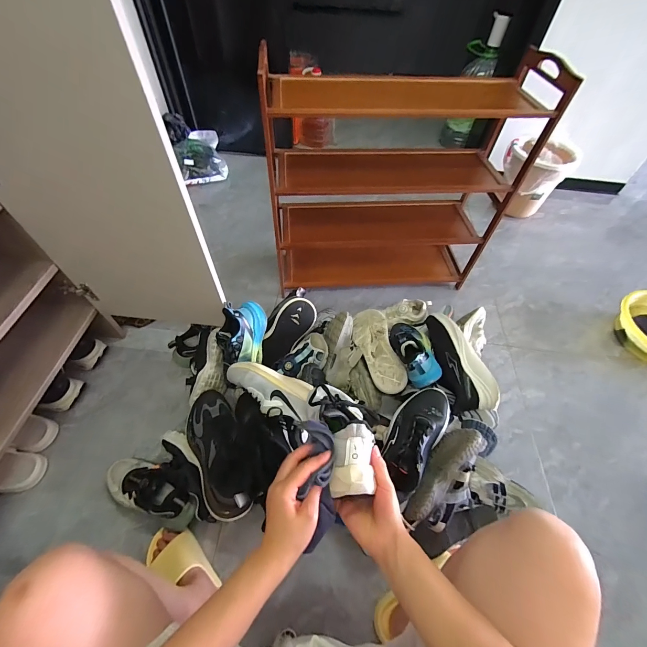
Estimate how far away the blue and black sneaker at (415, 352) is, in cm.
86.7
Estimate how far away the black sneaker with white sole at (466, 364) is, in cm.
82.8
